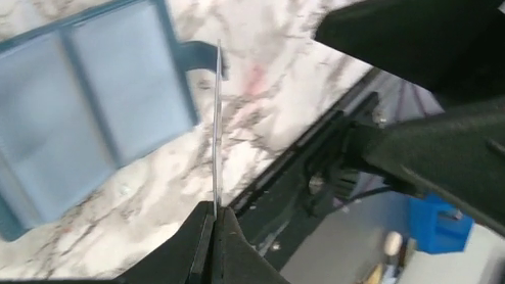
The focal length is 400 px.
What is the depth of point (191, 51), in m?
0.287
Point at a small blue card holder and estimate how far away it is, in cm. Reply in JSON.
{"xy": [41, 112], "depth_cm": 22.1}
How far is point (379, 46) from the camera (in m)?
0.198
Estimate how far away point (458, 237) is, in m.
0.885
